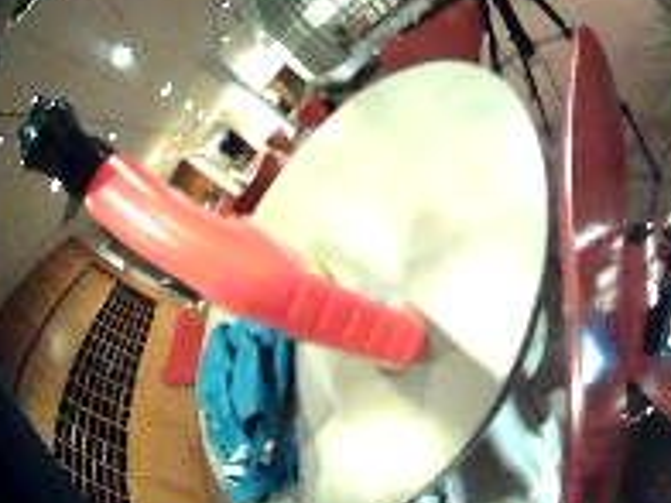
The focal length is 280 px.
Does the point at (477,234) lie beyond 0.4 m of the camera? (Y/N)
N.
Is the point at (350,384) set back farther from the camera than the point at (385,234)? (Y/N)
N.
Would you say the point at (460,213) is behind the point at (470,374), depth-wise, from the camera's view? (Y/N)
Y.
State how much farther from the camera the point at (402,183) is than the point at (450,302). Use meters. Number only.
0.138
How far apart are the point at (450,302) and the point at (402,183) in real space, point to point in meters? Number only.
0.189
how far the point at (385,234) from the point at (460,213)
Use meters. Number only.
0.095
